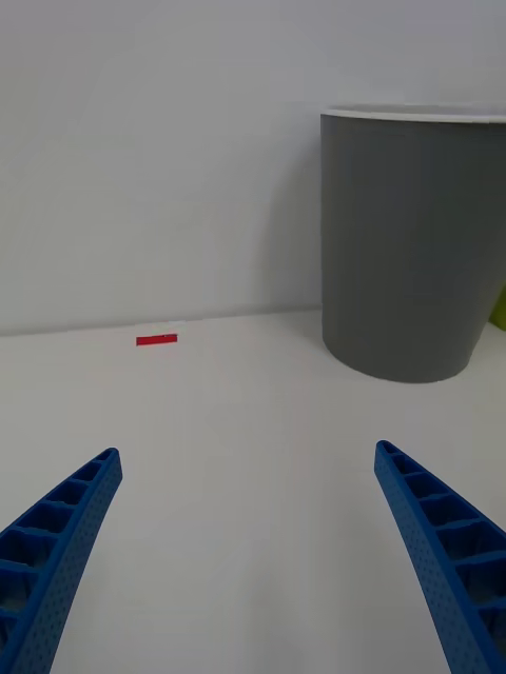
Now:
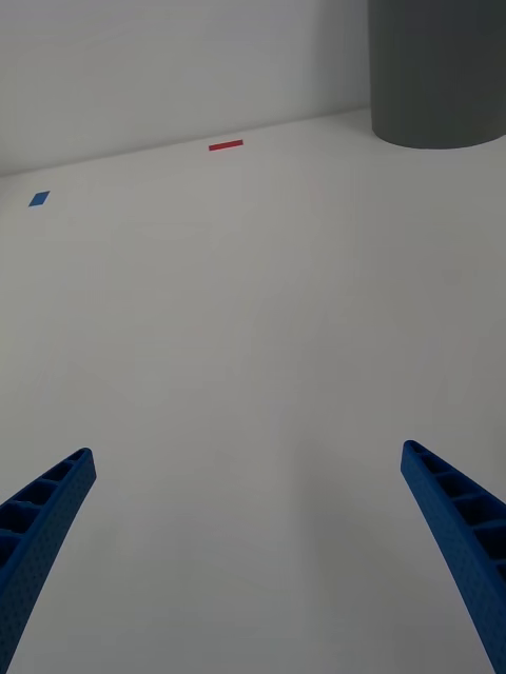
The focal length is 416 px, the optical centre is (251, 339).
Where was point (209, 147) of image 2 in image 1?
[137, 339]
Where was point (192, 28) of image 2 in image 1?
[128, 222]
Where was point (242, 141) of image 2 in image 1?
[177, 336]
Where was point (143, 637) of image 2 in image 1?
out of view
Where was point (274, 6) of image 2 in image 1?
[221, 212]
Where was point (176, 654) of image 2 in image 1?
out of view
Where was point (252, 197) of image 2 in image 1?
[182, 437]
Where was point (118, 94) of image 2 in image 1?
[31, 275]
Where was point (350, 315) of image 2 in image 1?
out of view
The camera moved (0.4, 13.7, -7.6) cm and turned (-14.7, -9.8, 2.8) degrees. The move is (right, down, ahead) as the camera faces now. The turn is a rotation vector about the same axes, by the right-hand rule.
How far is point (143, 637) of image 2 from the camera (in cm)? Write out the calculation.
Same point in image 1: out of view, so can't triangulate
Estimated depth ≈ 15.5 cm
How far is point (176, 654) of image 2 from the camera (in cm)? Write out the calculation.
Same point in image 1: out of view, so can't triangulate
Estimated depth ≈ 15.0 cm
